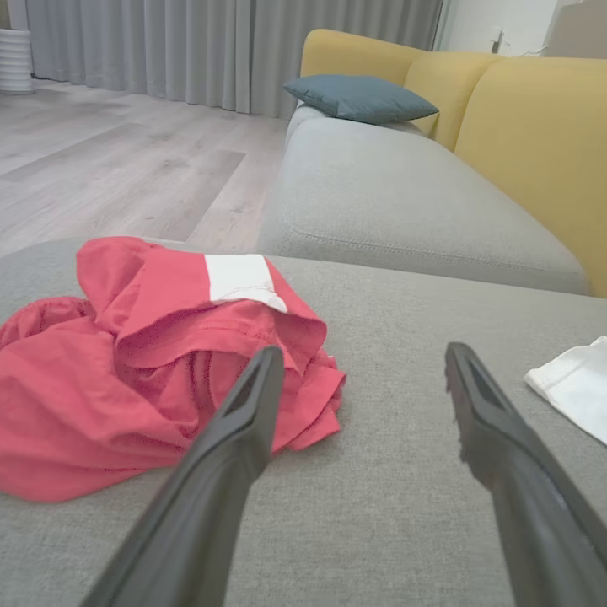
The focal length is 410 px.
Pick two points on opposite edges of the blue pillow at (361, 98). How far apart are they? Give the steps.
Physical size ≈ 62.9 cm
Edges: (286, 84), (436, 112)
Size in pixels = √((436 - 286)² + (112 - 84)²) = 153 px
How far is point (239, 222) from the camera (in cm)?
143.1
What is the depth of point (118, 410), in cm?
18.0
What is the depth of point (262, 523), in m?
0.190
